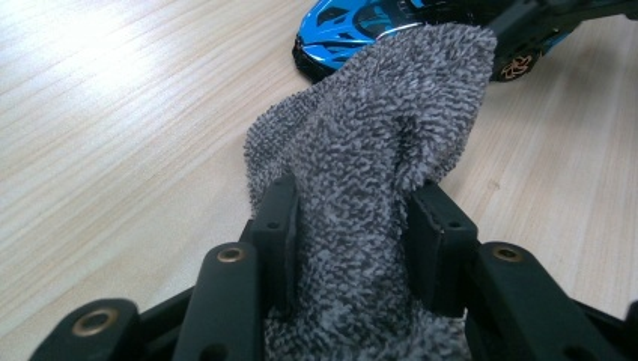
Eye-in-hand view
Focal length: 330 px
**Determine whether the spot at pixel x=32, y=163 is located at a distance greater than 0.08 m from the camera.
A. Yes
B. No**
A.

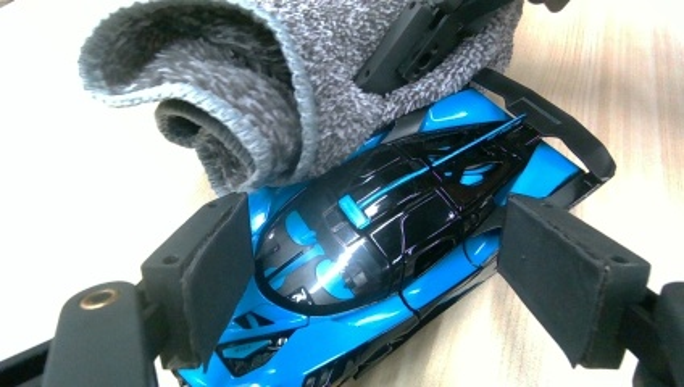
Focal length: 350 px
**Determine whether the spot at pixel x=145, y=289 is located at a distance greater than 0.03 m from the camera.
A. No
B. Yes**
B.

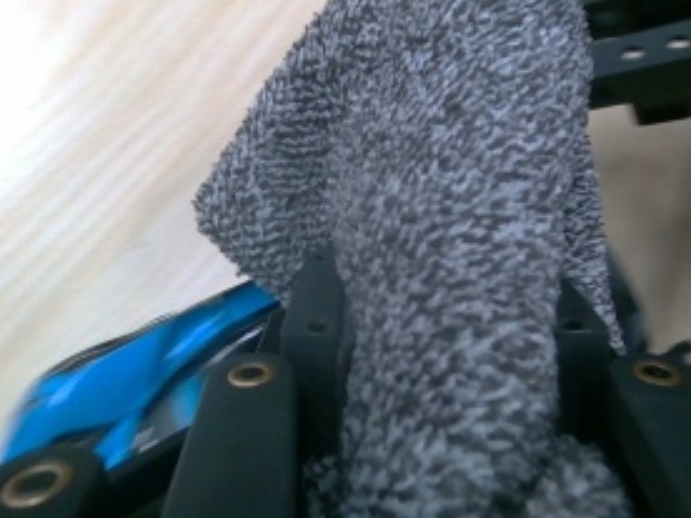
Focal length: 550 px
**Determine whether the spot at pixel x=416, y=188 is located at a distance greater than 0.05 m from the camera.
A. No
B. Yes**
B.

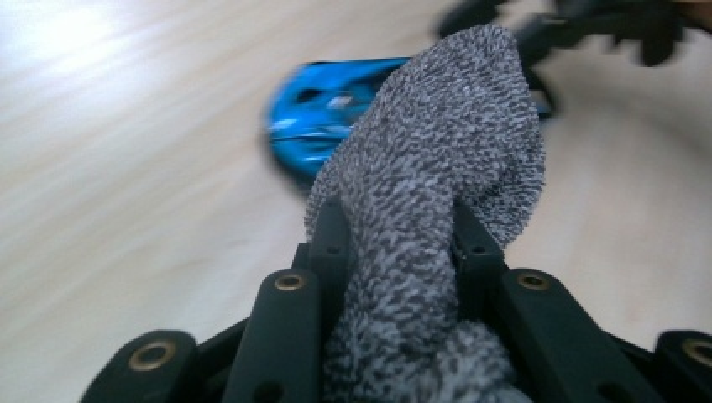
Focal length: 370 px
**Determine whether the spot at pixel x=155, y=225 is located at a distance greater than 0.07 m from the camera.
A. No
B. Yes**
B.

